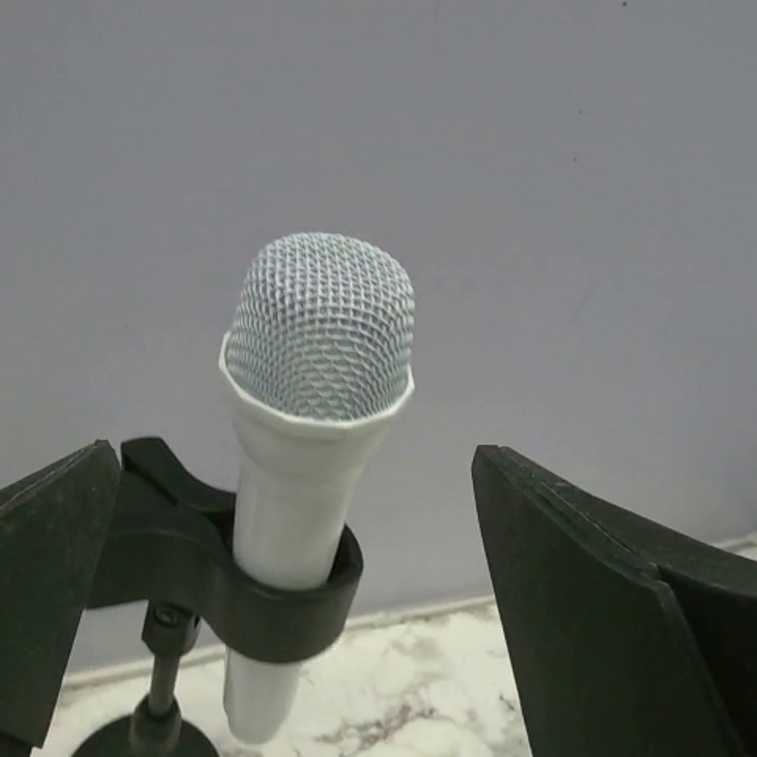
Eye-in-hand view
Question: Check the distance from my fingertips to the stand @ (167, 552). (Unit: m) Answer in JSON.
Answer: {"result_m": 0.077}

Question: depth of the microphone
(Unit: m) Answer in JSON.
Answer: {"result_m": 0.138}

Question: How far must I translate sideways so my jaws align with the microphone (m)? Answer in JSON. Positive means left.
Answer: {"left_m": -0.004}

